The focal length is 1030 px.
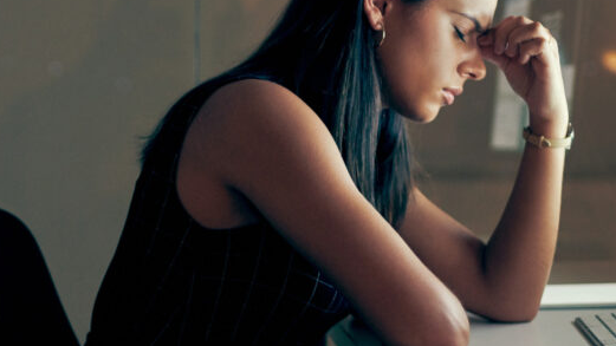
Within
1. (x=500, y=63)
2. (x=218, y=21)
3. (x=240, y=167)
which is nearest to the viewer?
(x=240, y=167)

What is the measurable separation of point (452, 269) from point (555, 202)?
0.17 meters

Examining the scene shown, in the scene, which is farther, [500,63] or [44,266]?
[500,63]

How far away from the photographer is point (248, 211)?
117cm

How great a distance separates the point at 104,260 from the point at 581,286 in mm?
1152

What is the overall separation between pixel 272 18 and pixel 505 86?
55 centimetres

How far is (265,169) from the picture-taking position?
1.11 meters

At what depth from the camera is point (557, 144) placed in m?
1.43

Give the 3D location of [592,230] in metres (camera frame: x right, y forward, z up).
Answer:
(0.67, 2.43, -0.14)

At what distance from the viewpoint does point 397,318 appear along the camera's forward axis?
1.04 metres

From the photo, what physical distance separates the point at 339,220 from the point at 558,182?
0.48 meters

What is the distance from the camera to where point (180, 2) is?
7.49ft

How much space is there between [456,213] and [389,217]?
0.97m

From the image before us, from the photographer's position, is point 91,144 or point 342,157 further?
point 91,144

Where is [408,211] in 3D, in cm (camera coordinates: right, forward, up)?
(14, 148, -6)

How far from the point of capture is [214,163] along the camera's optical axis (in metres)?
1.15

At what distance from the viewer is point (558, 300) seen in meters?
1.44

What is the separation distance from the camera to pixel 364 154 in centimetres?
131

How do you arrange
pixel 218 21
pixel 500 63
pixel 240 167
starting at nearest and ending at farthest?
pixel 240 167
pixel 500 63
pixel 218 21

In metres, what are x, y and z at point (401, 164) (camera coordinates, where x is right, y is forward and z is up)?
(0.14, 1.49, 0.01)

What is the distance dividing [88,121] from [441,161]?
81cm

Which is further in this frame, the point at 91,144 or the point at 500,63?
the point at 91,144

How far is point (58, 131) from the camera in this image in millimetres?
2291
